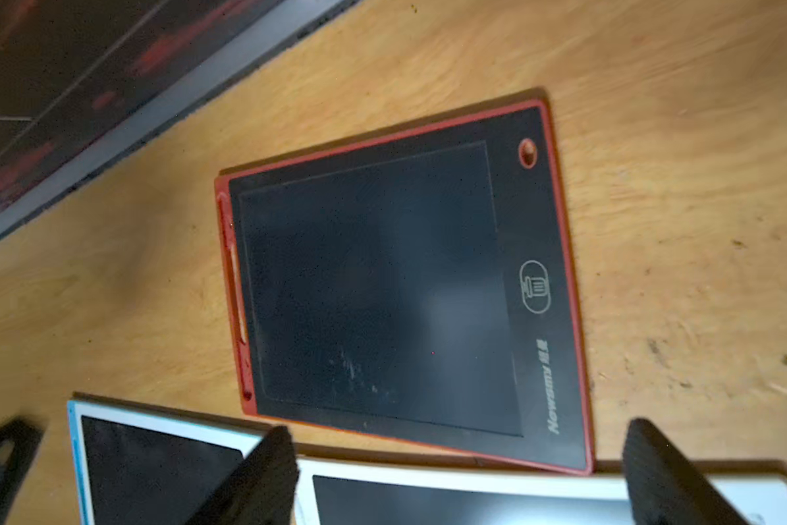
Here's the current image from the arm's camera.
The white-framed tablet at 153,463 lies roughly 36 cm from the fingertips.
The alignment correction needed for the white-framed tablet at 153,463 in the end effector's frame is 23 cm to the left and 24 cm down.
